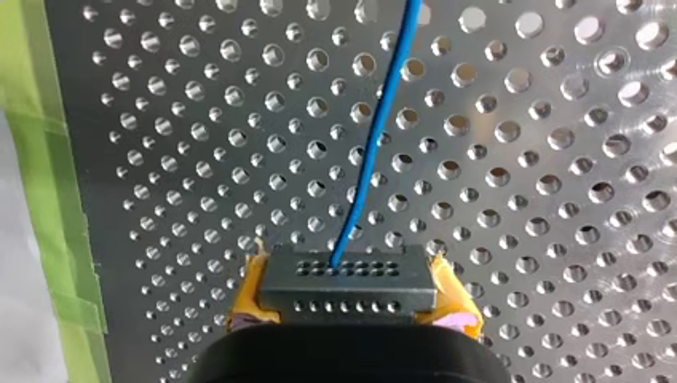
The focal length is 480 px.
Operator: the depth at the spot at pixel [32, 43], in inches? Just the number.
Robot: 9.4
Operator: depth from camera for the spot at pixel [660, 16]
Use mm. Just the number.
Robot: 162
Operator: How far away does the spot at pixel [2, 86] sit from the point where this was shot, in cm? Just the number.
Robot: 25.7
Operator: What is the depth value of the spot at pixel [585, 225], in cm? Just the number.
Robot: 20.3
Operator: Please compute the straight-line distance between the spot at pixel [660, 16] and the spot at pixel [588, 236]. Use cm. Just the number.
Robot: 9.0
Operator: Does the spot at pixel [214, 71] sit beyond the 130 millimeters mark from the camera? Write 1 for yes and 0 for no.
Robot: 1
